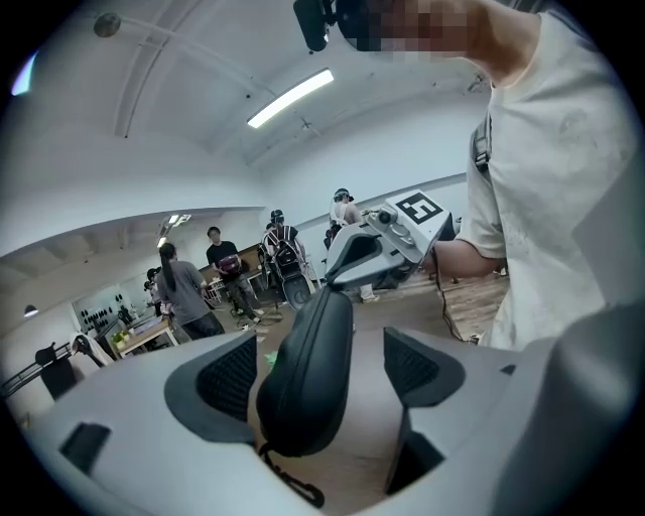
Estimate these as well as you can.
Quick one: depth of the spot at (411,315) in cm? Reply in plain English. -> Looks like 53 centimeters.
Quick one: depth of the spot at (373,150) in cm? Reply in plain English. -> Looks like 238 centimeters.
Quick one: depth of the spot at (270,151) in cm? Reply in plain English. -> Looks like 271 centimeters.
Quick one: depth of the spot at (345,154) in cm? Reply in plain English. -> Looks like 257 centimeters.
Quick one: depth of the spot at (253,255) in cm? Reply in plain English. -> Looks like 430 centimeters.
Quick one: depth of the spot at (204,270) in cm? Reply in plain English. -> Looks like 521 centimeters.
